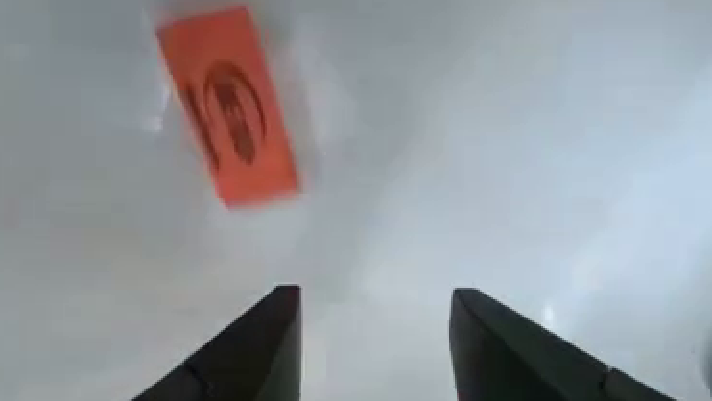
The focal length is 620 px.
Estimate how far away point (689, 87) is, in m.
0.16
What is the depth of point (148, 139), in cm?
15.0
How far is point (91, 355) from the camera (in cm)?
18.4
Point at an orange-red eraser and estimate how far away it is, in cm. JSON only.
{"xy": [208, 43], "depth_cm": 13.6}
